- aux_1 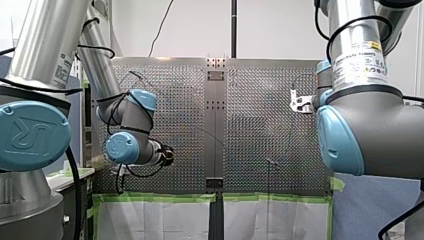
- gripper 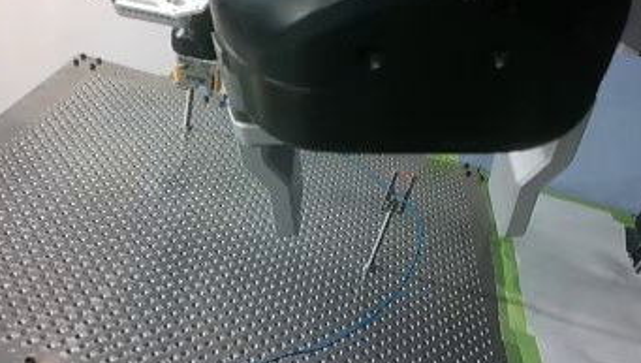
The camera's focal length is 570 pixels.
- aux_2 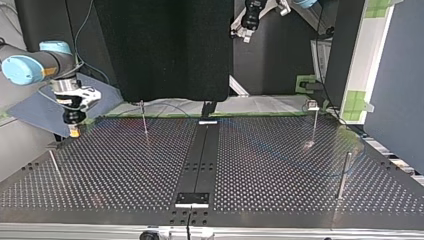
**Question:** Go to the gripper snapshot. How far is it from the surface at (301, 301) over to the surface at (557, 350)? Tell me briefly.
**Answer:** It comes to 36.5 centimeters.

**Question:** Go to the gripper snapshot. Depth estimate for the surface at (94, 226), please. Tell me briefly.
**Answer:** It's 75.4 centimeters away.

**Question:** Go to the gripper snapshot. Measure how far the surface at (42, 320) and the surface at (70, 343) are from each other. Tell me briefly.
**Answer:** They're about 4.3 centimeters apart.

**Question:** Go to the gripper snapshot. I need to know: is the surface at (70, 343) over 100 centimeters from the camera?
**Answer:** No.

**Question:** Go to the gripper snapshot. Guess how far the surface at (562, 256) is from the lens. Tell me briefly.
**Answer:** About 97.7 centimeters.

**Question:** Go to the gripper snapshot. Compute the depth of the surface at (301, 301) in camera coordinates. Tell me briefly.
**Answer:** I'd say 73.0 centimeters.

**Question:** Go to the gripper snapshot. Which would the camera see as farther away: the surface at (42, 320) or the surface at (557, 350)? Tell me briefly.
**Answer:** The surface at (557, 350), it's more distant.

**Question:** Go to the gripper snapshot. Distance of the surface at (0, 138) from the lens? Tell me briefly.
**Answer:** The depth is 85.7 centimeters.

